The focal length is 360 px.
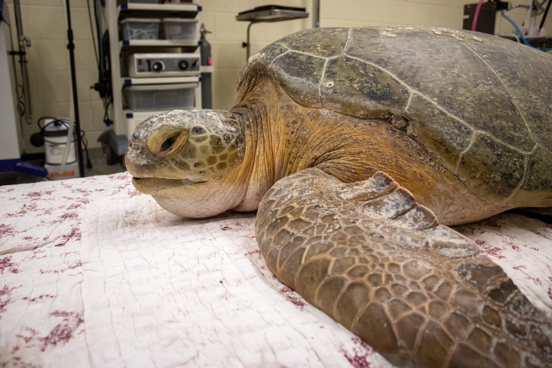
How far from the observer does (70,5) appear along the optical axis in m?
2.50

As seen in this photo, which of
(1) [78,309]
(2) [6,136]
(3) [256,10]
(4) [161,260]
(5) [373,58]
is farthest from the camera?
(3) [256,10]

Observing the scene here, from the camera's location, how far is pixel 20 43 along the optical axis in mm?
2180

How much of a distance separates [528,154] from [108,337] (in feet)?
3.34

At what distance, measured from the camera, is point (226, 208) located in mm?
1096

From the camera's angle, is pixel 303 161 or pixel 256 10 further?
pixel 256 10

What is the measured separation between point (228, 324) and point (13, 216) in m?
0.91

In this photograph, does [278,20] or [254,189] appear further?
[278,20]

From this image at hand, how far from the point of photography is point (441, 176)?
90cm

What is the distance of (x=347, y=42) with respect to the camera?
1.05 meters

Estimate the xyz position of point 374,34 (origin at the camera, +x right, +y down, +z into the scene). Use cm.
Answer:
(30, -45, 109)

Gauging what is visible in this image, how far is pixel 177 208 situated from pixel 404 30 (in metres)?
0.87

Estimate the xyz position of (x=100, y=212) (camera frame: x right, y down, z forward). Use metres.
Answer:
(-0.56, 0.09, 1.15)

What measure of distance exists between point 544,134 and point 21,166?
7.49 ft

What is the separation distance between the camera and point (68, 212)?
3.79 ft

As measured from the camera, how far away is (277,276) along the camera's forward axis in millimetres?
723

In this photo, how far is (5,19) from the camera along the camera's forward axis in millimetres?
1888

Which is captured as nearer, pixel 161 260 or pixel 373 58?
pixel 161 260

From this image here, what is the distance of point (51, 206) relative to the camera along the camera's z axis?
3.97 feet

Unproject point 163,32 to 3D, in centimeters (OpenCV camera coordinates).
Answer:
(-69, -92, 221)

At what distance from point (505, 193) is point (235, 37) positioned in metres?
2.54

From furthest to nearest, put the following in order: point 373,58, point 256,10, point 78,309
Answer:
point 256,10 > point 373,58 > point 78,309

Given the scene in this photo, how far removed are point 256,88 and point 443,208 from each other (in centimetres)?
69
